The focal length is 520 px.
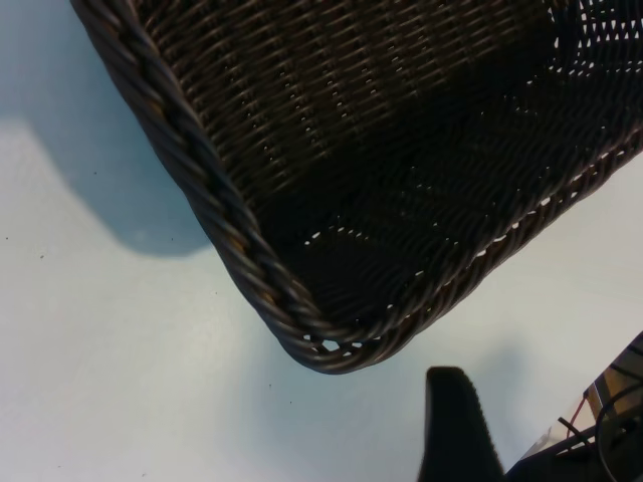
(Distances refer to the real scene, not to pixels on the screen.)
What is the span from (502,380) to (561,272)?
0.067 m

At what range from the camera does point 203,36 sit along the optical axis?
14.4cm

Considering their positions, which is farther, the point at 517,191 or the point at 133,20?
the point at 517,191

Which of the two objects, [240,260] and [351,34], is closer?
[240,260]

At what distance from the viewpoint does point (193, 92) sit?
0.474ft

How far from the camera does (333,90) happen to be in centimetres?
16.6

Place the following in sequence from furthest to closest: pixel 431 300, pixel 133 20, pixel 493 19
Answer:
pixel 493 19 > pixel 431 300 > pixel 133 20

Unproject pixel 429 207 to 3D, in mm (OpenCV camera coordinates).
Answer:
(31, -7, 160)

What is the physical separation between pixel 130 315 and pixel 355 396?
105 mm

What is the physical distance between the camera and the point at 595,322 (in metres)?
0.313

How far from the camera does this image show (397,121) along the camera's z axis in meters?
0.180

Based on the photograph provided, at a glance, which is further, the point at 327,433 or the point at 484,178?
the point at 327,433

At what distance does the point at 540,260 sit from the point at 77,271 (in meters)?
0.221

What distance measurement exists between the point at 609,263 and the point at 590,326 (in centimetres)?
3.9

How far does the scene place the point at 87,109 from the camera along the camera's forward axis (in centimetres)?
14.6

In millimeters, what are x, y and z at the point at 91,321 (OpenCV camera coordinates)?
(-73, 29, 161)

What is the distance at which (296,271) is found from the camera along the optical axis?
5.92 inches

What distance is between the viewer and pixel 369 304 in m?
0.132

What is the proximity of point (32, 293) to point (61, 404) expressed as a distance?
38mm

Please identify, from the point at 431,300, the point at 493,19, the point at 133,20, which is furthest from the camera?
the point at 493,19

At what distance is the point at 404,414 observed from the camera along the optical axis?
0.245m

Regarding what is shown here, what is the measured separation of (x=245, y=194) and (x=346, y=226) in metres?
0.034

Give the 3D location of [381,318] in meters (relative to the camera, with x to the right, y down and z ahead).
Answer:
(0.013, 0.022, 0.127)
